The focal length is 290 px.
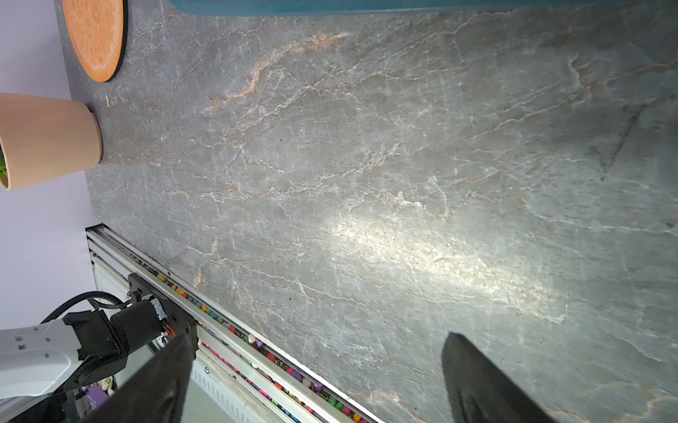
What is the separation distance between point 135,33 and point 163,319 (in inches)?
15.05

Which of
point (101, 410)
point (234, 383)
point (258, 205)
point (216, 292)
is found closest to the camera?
point (101, 410)

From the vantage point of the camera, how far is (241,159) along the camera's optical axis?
0.917 feet

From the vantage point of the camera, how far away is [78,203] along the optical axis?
58.1 cm

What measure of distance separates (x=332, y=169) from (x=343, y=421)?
0.788 feet

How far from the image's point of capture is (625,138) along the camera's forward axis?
14.6 centimetres

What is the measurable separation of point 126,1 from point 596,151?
1.499 feet

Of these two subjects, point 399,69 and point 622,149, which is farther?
point 399,69

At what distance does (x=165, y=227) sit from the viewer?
39.6cm

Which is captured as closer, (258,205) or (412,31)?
(412,31)

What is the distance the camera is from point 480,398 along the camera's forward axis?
9.0cm

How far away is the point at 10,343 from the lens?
0.285 meters

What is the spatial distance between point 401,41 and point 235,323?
33.7 cm

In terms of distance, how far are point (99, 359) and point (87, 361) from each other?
0.015 m

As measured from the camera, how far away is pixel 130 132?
38.1 cm

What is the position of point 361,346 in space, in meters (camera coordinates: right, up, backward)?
(0.018, -0.108, -0.264)

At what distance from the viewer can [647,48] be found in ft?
0.442

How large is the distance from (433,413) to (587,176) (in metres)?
0.191

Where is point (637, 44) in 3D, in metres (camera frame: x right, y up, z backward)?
(0.130, 0.069, -0.136)

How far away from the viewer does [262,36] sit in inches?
9.00

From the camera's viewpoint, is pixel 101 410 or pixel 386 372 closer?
pixel 101 410

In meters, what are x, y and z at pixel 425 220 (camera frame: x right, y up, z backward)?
(0.057, -0.005, -0.204)

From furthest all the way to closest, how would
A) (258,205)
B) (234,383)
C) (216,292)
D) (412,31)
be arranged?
(234,383), (216,292), (258,205), (412,31)
